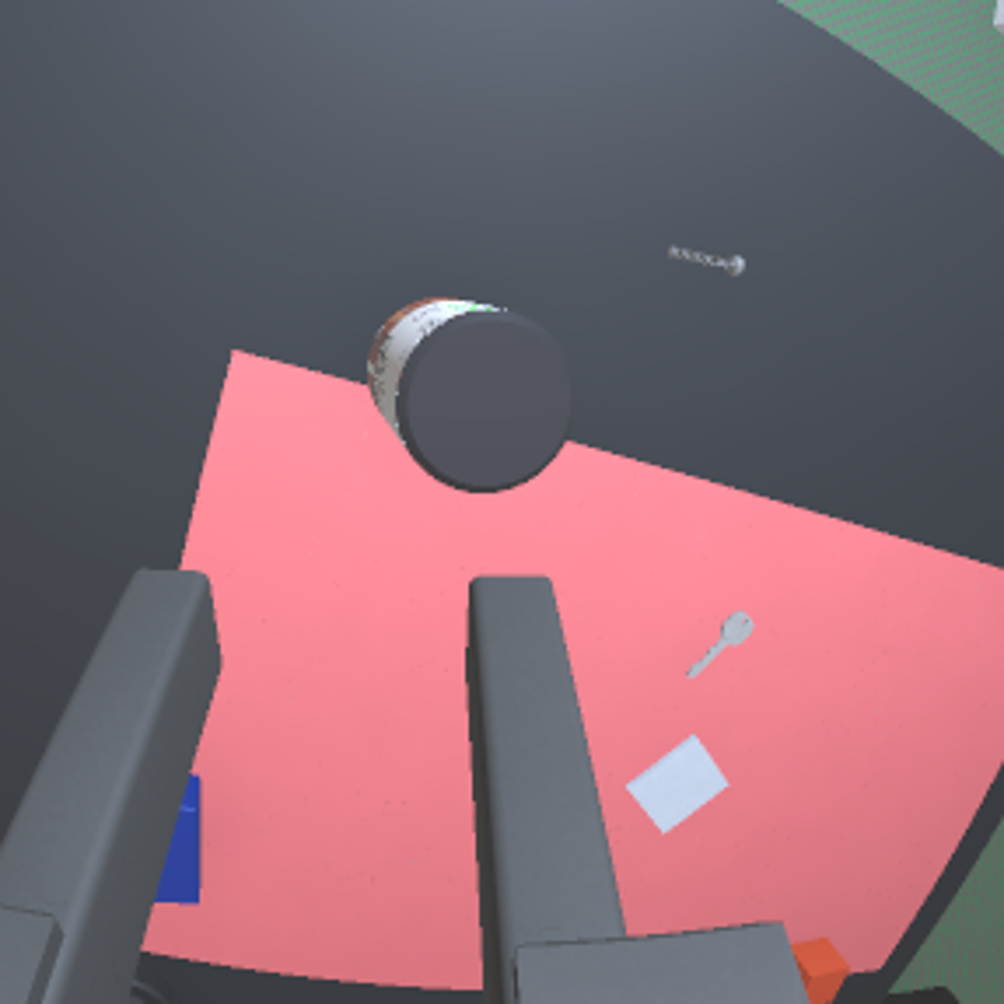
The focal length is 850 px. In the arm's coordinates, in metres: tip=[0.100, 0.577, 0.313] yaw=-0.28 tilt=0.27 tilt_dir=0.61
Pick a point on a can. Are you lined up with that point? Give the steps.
Can: at (474, 393)
Spot straight below the gripper: (288, 350)
Offset right in the image: about 0.069 m
Offset up in the image: about -0.006 m
Image right, in the arm's axes = (cos(yaw), sin(yaw)) = (cos(-0.28), sin(-0.28)) = (0.961, -0.276)
Image up, in the arm's axes = (-sin(yaw), cos(yaw)) = (0.276, 0.961)
Move = offset right * image right + offset up * image up = 0.069 * (0.961, -0.276) + (-0.006) * (0.276, 0.961) = (0.065, -0.025) m
Target = tip + move = (0.100, 0.577) + (0.065, -0.025) = (0.165, 0.552) m
Distance to move = sqrt(0.065^2 + (-0.025)^2) = 0.070 m
Lined up (within 0.02 m)? 0.070 >= 0.02, so no
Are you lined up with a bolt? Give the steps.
Bolt: at (711, 260)
Spot straight below the gripper: (288, 350)
Offset right in the image: about 0.228 m
Offset up in the image: about 0.050 m
Image right, in the arm's axes = (cos(yaw), sin(yaw)) = (cos(-0.28), sin(-0.28)) = (0.961, -0.276)
Image up, in the arm's axes = (-sin(yaw), cos(yaw)) = (0.276, 0.961)
Move = offset right * image right + offset up * image up = 0.228 * (0.961, -0.276) + 0.050 * (0.276, 0.961) = (0.233, -0.015) m
Target = tip + move = (0.100, 0.577) + (0.233, -0.015) = (0.333, 0.562) m
Distance to move = sqrt(0.233^2 + (-0.015)^2) = 0.233 m
Lined up (within 0.02 m)? 0.233 >= 0.02, so no
